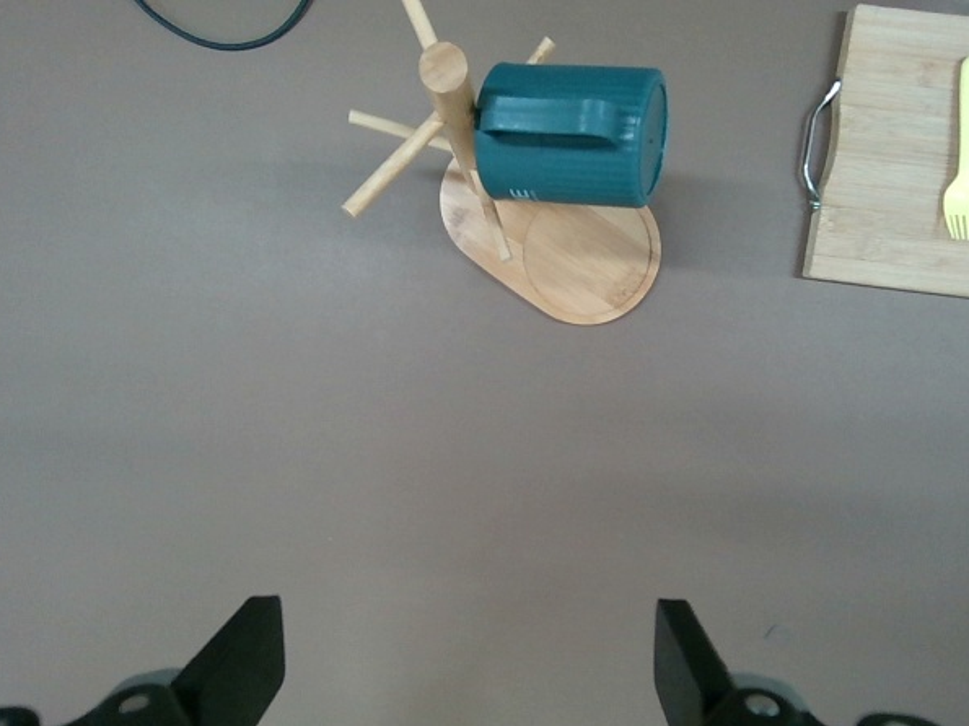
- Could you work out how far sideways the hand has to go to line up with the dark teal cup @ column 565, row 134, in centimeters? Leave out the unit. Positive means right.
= 4.1
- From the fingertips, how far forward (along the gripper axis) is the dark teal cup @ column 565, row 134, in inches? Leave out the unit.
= 7.8
